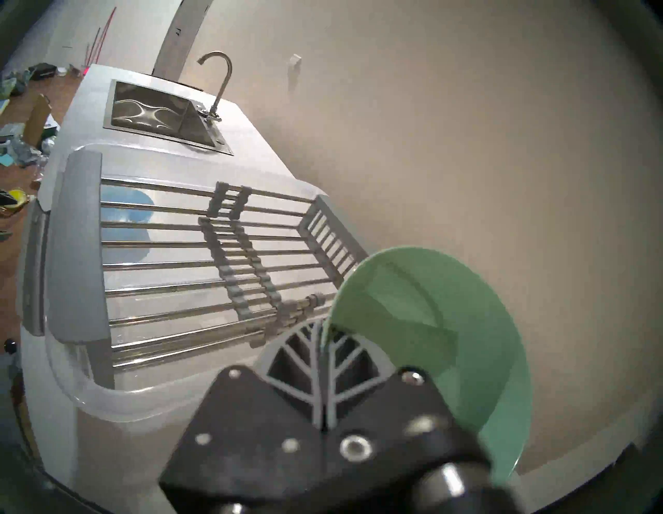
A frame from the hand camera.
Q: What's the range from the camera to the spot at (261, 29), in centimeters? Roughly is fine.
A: Maybe 153cm.
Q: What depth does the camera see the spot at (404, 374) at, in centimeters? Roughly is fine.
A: Maybe 7cm.
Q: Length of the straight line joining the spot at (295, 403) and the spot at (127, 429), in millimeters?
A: Looks like 339mm.
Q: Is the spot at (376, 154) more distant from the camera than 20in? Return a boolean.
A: true
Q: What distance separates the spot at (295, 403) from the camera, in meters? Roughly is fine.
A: That's 0.07m.
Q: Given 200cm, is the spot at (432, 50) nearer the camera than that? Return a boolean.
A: true
